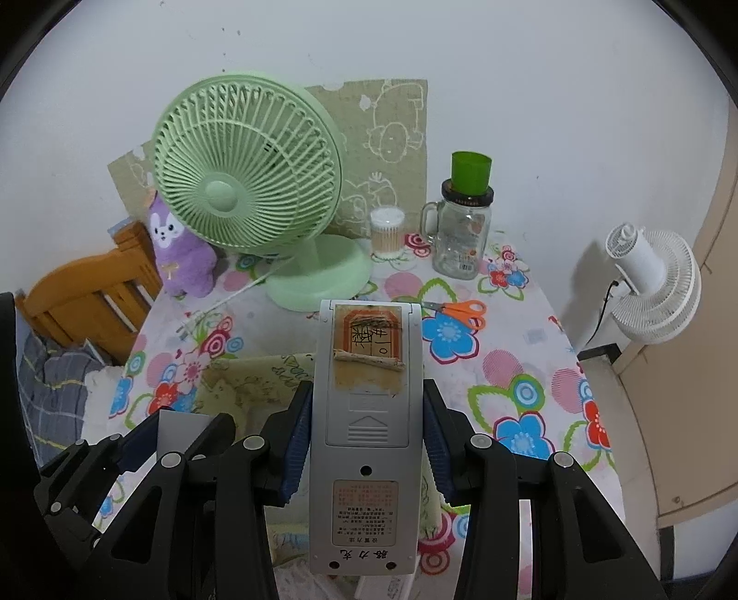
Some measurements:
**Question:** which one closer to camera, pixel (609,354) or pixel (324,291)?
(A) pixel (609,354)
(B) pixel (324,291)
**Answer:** B

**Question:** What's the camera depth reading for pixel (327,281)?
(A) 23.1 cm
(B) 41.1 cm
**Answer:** B

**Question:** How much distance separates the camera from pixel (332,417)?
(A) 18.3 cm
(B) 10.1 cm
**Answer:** B

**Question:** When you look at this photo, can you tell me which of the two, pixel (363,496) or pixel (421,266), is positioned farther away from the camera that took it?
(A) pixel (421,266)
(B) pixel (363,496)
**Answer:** A

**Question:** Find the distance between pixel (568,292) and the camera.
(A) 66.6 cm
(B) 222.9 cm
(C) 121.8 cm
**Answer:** A

